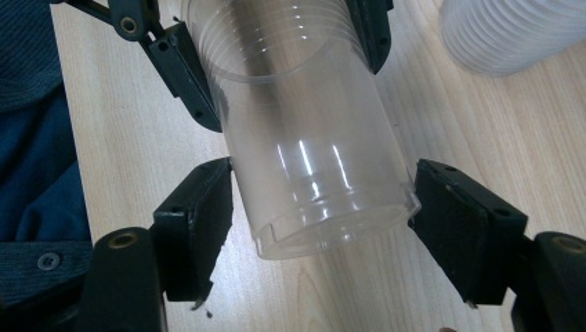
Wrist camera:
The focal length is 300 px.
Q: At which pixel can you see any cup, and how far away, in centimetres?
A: (311, 139), 9.1 centimetres
